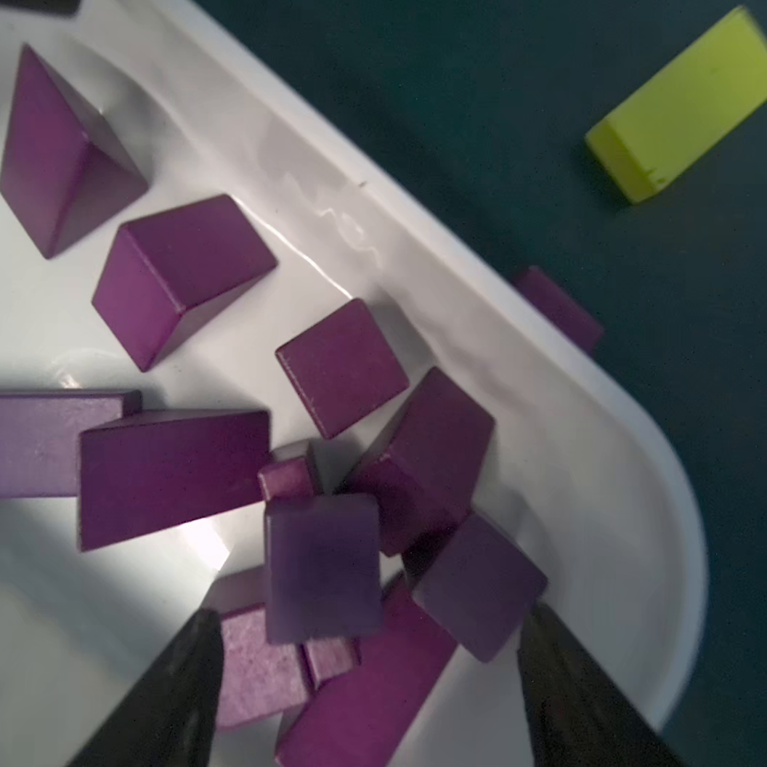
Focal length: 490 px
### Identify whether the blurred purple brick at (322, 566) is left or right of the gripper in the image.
left

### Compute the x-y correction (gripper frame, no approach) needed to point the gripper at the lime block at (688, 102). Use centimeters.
11.0 cm right, 8.9 cm up

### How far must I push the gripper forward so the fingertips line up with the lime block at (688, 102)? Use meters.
approx. 0.124 m

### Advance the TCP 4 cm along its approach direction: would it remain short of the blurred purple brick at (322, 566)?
no

